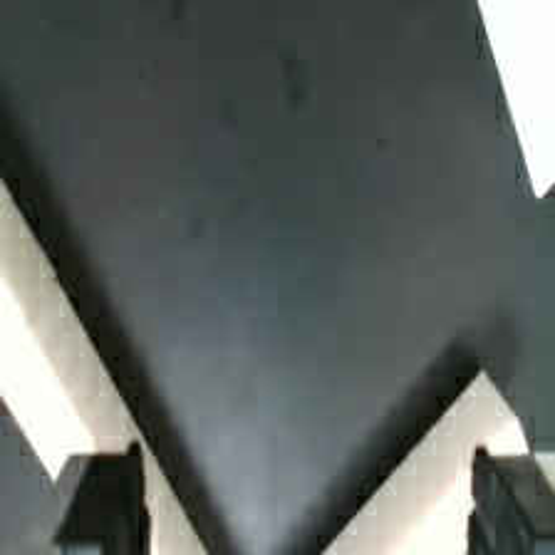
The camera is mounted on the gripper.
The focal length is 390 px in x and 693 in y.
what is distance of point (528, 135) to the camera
The distance between the lens and point (528, 135) is 18.4 centimetres.
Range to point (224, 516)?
The z-distance from the camera to point (224, 516) is 21.2 centimetres.
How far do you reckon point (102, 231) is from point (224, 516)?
The estimated distance from point (224, 516) to point (102, 231) is 10.4 centimetres.
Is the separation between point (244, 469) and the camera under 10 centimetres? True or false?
false
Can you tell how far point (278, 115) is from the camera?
The camera is separated from point (278, 115) by 17.9 centimetres.
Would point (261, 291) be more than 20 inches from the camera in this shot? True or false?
false
